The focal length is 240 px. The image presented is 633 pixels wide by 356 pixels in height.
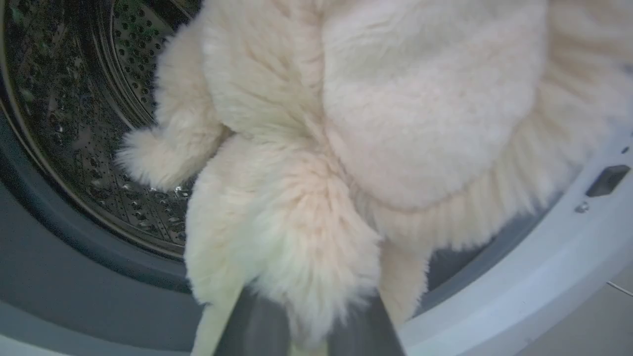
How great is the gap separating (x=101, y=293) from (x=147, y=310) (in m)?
0.033

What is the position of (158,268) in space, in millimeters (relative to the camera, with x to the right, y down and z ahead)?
(-131, 82, 202)

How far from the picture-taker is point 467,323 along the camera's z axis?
224 mm

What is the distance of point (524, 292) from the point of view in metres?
0.202

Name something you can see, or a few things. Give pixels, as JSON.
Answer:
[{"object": "plush toy", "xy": [395, 124]}]

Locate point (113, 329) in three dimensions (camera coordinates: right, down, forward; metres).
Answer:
(-0.128, 0.101, 0.148)

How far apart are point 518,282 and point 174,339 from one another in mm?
280

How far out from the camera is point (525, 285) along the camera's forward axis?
0.202m

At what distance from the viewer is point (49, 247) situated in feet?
0.464

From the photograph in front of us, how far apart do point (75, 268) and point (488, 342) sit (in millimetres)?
343

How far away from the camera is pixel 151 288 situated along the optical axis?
18.6 cm

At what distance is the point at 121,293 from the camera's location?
0.549ft

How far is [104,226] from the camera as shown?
188 mm

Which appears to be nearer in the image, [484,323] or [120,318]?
[120,318]

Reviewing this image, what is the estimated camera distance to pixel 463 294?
0.204 m

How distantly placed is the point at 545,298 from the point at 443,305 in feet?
0.274
